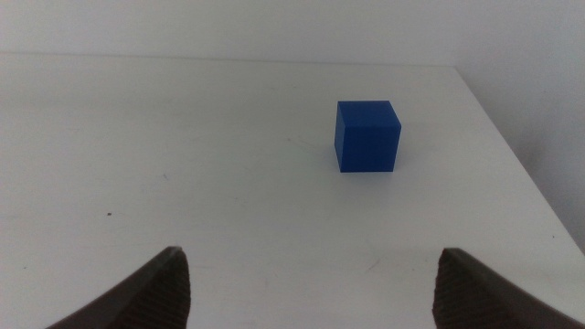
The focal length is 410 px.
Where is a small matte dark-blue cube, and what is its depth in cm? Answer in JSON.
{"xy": [368, 126], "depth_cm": 37.0}
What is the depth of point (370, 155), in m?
0.387
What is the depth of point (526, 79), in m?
0.616
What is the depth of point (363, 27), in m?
0.589
